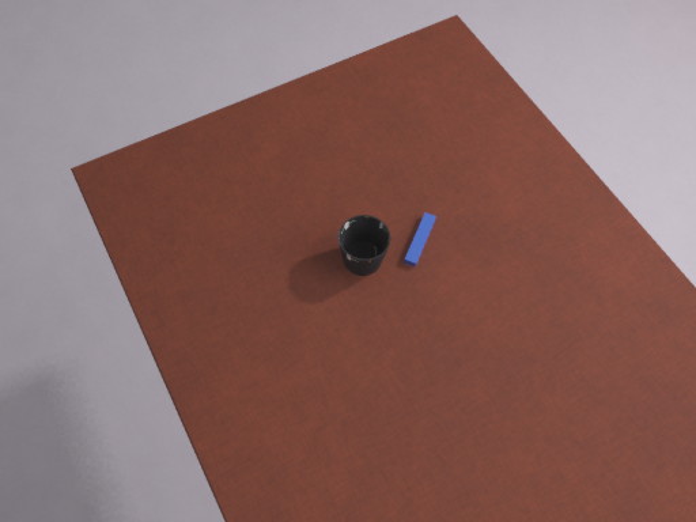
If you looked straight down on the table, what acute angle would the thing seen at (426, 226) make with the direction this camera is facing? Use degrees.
20 deg
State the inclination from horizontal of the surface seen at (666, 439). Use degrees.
0 deg
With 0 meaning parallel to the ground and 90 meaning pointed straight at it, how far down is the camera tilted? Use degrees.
63 deg
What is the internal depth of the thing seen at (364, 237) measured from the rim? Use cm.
4 cm
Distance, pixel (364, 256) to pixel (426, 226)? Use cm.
7 cm
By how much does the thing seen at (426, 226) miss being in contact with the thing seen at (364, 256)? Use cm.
2 cm
